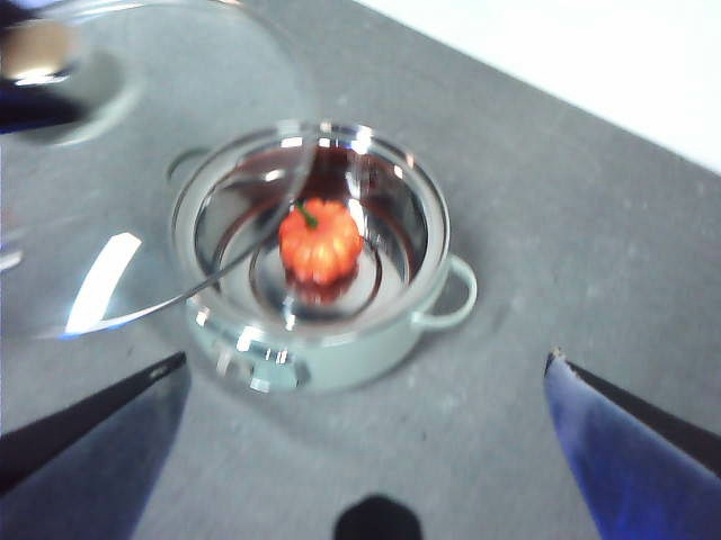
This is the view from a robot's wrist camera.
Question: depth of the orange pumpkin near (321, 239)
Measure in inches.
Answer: 17.8in

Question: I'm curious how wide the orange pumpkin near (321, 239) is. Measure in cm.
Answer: 7.4cm

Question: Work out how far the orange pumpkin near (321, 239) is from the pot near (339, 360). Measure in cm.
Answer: 11.2cm

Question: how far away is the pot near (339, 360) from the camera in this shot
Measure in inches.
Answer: 16.0in

